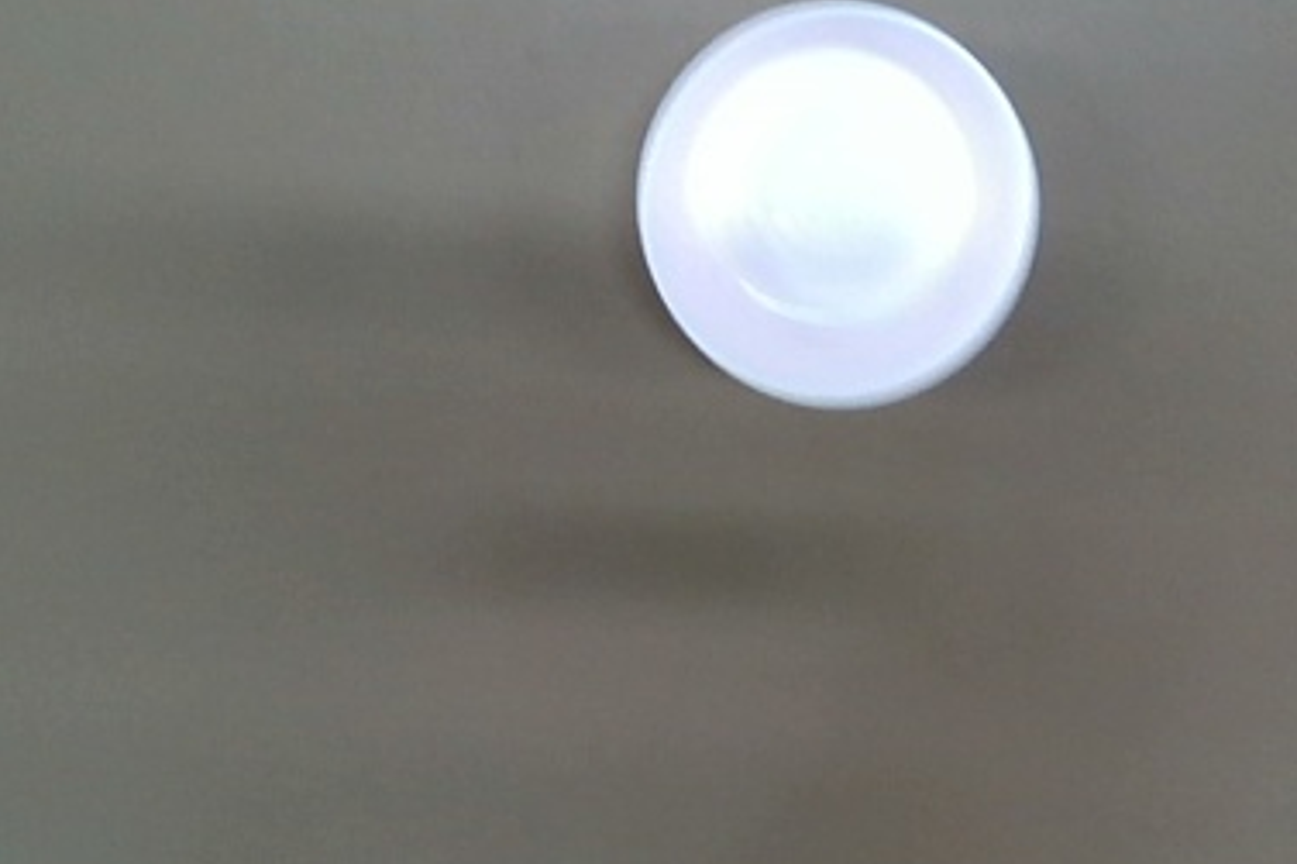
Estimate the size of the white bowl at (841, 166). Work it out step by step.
Physical span ≈ 12.2 cm
Edge pixels: (837, 1), (837, 404)
Apparent span = 404 − 1 = 403 px
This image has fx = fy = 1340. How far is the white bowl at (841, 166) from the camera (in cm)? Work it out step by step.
Depth = focal length × physical span ÷ apparent span = 1340 × 12.2 ÷ 403 = 40.6 cm
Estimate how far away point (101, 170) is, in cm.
43.5
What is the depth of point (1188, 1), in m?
0.425
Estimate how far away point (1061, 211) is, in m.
0.447
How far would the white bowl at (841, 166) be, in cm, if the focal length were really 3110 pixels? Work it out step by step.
Depth = focal length × physical span ÷ apparent span = 3110 × 12.2 ÷ 403 = 94.1 cm
